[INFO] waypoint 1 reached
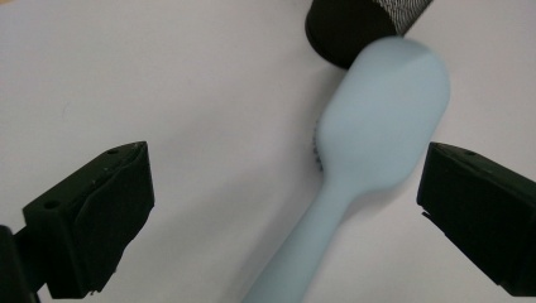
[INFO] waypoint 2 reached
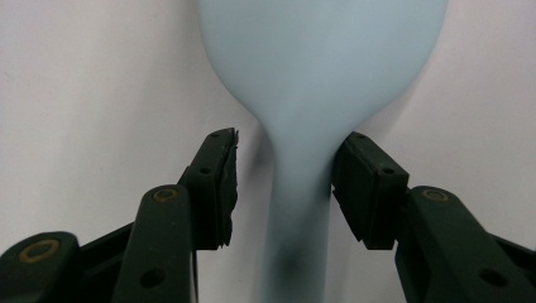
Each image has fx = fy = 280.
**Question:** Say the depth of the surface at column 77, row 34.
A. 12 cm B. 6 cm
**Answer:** A. 12 cm

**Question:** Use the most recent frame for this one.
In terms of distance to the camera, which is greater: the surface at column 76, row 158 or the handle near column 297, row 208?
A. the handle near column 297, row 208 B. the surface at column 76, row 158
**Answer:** B. the surface at column 76, row 158

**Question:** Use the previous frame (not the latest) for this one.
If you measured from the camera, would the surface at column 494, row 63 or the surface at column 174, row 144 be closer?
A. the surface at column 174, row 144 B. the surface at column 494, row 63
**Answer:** A. the surface at column 174, row 144

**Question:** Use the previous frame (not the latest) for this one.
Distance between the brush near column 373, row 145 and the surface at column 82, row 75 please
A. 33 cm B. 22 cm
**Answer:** B. 22 cm

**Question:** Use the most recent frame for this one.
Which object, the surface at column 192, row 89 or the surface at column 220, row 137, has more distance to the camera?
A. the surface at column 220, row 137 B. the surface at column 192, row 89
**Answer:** B. the surface at column 192, row 89

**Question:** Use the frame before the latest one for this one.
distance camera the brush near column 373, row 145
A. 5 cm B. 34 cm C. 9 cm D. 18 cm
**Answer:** D. 18 cm

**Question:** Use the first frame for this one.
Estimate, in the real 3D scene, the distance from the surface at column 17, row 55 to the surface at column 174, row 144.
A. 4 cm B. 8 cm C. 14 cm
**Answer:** C. 14 cm

